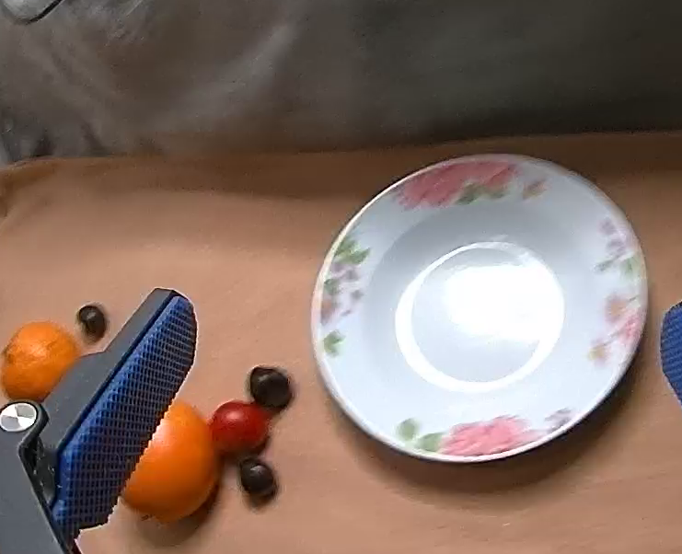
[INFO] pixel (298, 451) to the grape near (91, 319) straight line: 7.7 inches
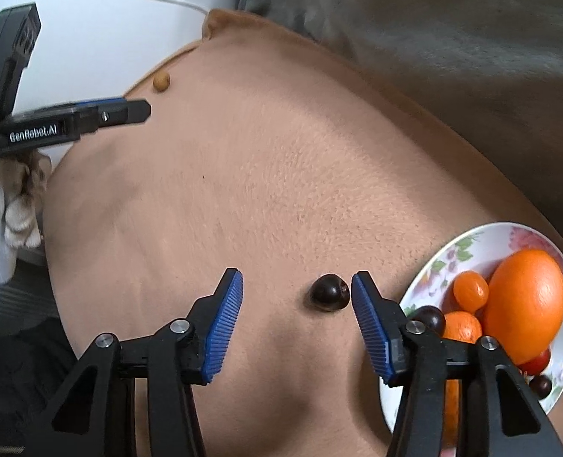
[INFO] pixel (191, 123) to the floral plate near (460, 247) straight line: 11.0 inches
